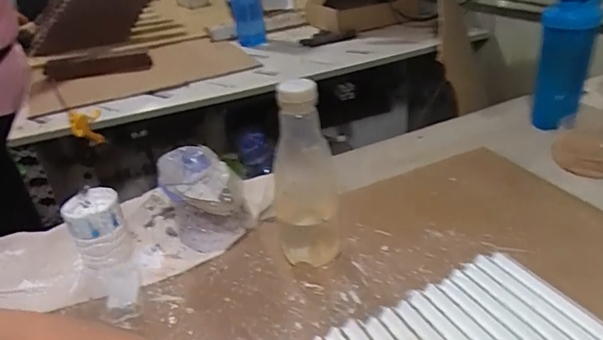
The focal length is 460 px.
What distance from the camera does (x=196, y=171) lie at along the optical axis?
588mm

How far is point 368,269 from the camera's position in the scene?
558 mm

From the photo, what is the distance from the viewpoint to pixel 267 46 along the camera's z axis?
1.822 meters

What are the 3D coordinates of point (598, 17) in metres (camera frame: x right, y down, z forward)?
(0.453, -0.232, 0.700)

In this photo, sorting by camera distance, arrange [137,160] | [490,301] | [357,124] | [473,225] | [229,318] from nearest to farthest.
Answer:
1. [490,301]
2. [229,318]
3. [473,225]
4. [137,160]
5. [357,124]

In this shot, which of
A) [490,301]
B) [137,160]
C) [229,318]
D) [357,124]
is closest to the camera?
[490,301]

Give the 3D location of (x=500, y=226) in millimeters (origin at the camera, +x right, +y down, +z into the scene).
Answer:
(253, 71, 581)

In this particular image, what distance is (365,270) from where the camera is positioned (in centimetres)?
55.8

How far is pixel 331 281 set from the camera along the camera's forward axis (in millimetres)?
545

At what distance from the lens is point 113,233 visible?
589 millimetres

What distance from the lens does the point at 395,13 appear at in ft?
5.319

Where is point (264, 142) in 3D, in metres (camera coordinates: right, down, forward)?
(-0.128, -0.093, 1.582)

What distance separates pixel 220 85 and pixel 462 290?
1.059 meters

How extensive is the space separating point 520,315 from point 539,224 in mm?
197

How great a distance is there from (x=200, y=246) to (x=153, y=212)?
0.121 metres

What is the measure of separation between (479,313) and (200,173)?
0.358 m

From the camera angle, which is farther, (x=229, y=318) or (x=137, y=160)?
(x=137, y=160)

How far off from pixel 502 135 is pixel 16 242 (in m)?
0.826

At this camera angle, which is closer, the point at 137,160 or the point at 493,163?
the point at 493,163

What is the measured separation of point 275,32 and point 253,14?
582 millimetres

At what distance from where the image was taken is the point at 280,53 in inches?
66.24

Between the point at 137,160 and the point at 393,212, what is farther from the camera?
the point at 137,160

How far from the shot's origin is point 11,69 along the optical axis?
150.7 centimetres
